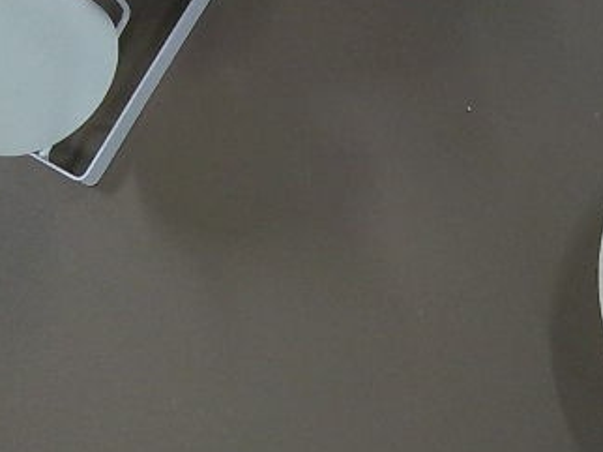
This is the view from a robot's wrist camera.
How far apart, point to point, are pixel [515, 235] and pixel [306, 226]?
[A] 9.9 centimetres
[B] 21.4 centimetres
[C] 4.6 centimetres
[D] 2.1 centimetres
[A]
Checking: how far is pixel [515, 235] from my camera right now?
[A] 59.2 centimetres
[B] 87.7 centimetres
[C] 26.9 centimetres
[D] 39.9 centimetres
[D]
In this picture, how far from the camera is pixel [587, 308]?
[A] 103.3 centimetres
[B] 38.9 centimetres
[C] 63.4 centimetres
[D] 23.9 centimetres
[B]
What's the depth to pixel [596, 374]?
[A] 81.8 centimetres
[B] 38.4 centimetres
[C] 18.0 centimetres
[B]
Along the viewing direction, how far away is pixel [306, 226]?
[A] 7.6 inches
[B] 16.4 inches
[B]
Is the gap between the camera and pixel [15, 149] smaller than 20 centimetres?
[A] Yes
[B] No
[B]
